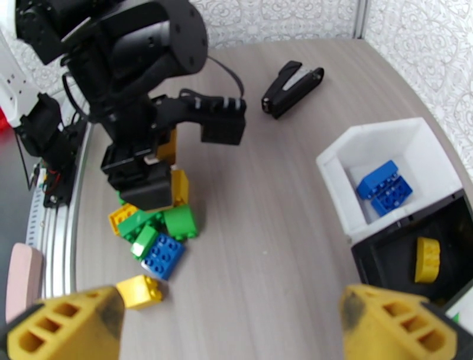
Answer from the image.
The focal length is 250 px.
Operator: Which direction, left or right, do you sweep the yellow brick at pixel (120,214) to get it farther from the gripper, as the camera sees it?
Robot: left
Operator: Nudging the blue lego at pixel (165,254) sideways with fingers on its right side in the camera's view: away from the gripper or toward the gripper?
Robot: away from the gripper
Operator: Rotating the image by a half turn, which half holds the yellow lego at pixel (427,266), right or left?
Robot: left
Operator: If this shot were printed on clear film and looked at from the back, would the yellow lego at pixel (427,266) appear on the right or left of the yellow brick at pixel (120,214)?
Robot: left
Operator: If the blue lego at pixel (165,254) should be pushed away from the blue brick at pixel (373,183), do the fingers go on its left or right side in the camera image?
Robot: right
